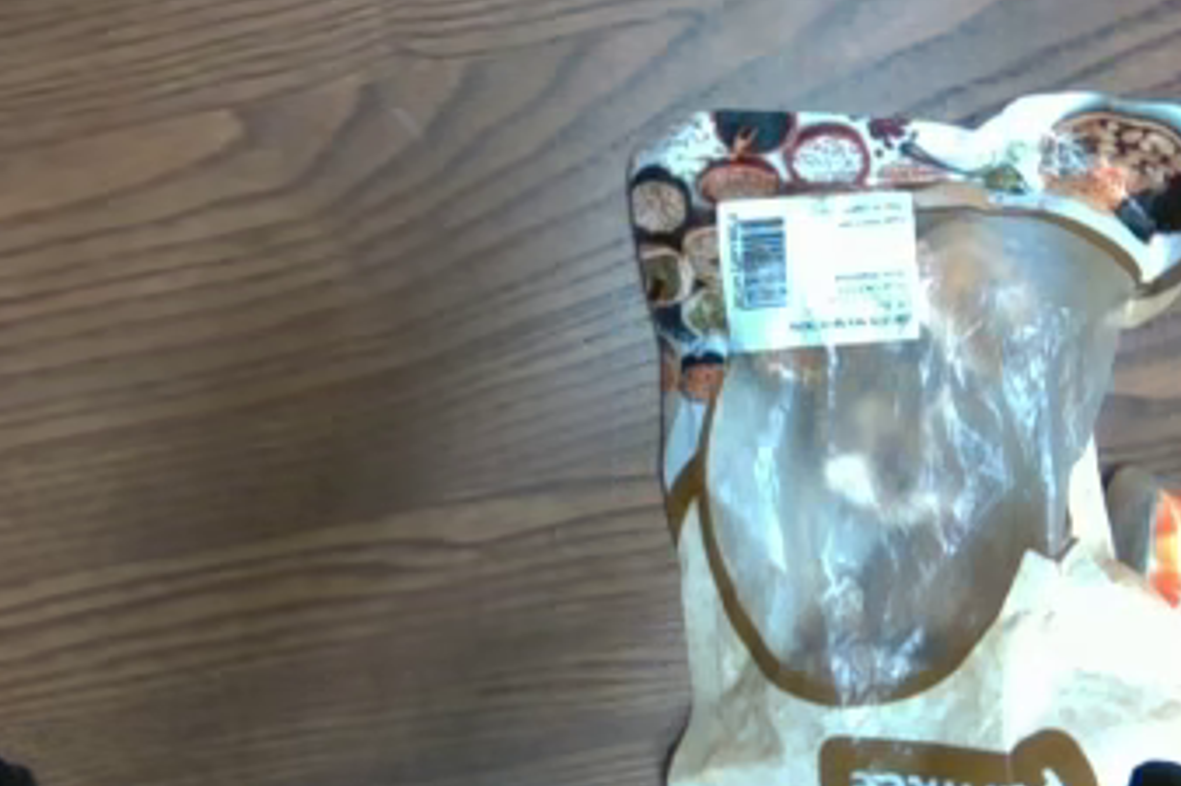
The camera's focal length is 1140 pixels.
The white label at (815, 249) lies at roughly 29 centimetres from the camera.
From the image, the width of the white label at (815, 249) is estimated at 5 centimetres.
